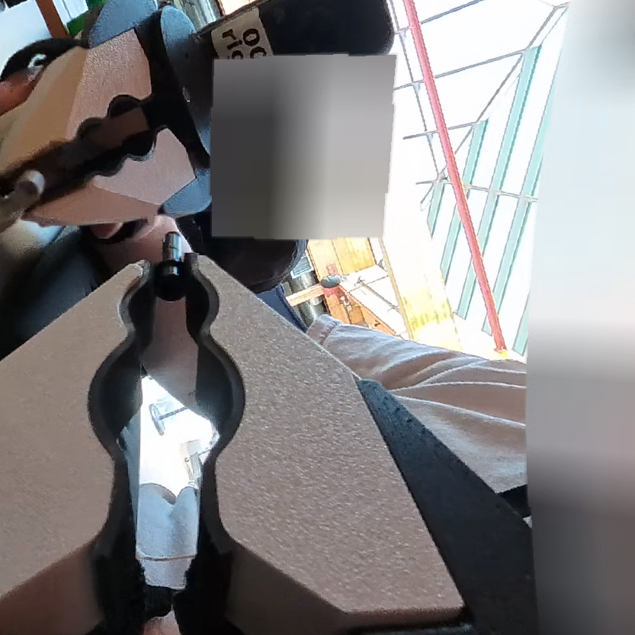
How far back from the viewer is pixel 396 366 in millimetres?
463

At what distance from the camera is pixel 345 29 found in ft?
0.870

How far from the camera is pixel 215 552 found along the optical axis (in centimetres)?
7.1

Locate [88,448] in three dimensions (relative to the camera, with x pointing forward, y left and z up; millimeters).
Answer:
(78, 31, -18)

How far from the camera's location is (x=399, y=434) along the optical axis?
0.090m

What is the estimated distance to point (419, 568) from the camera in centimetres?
7.3

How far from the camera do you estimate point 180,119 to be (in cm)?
26.1

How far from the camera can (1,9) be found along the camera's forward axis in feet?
1.698

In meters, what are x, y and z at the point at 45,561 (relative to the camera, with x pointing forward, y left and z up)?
(0.063, 0.030, -0.027)

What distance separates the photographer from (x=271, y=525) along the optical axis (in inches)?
2.89

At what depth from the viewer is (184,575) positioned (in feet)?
0.895
